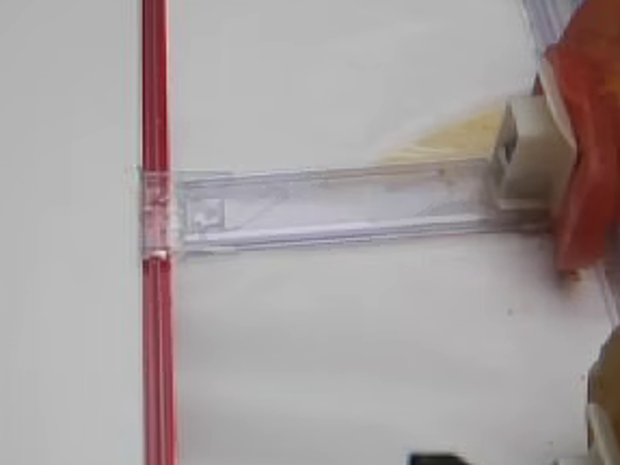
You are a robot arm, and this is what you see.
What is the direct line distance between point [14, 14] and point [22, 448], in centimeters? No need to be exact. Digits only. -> 21
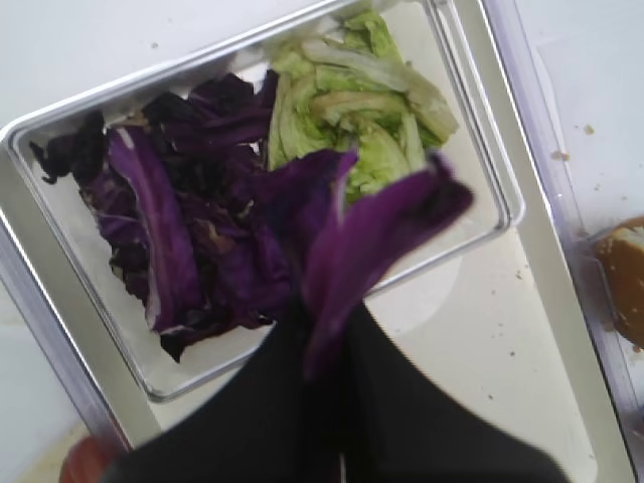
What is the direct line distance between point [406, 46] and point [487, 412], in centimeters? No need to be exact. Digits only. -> 22
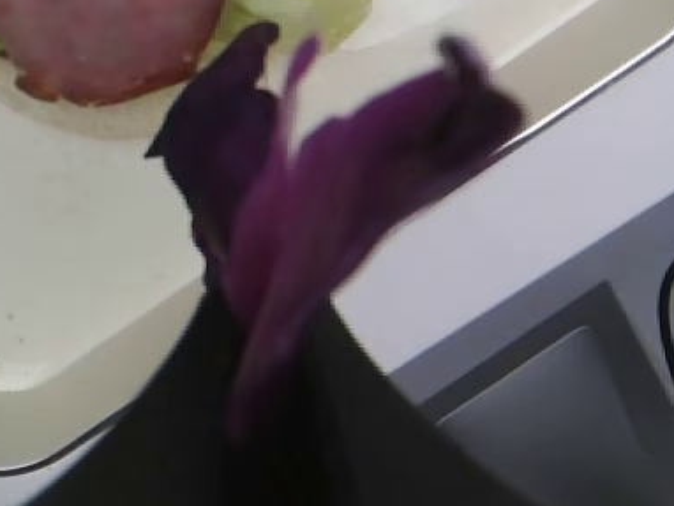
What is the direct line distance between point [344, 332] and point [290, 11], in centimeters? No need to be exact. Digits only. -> 13
